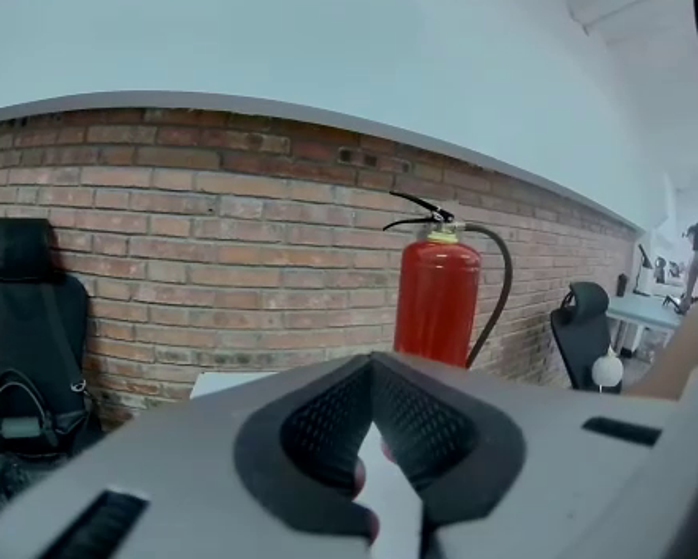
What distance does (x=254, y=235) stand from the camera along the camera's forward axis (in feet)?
1.94

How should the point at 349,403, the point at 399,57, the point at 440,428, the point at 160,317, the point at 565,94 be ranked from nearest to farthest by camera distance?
the point at 440,428 → the point at 349,403 → the point at 399,57 → the point at 160,317 → the point at 565,94

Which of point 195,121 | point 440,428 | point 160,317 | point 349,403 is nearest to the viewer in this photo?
point 440,428

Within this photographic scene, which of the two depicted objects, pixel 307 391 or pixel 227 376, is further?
pixel 227 376

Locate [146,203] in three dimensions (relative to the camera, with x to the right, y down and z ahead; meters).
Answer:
(-0.520, -0.169, 0.494)

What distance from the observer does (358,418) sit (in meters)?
0.11

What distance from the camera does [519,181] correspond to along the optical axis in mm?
816

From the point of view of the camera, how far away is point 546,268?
990 millimetres

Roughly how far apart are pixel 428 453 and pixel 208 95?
621 mm

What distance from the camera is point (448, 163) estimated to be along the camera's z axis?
27.53 inches

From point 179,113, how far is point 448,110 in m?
0.72

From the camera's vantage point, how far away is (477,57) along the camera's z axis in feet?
1.61

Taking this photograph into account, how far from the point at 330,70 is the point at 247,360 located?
768mm

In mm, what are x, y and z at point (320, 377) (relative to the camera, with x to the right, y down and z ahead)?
(-12, 40, 96)

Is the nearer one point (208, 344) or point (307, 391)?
point (307, 391)

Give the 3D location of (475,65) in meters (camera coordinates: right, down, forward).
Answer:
(0.389, -0.649, 0.495)

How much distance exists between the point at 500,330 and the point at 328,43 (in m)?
1.19

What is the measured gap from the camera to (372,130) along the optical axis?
0.53m

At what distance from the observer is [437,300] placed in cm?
34.6

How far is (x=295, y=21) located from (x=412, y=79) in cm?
32.4

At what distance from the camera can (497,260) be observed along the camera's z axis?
85.7 centimetres

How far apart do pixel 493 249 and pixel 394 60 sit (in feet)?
2.45
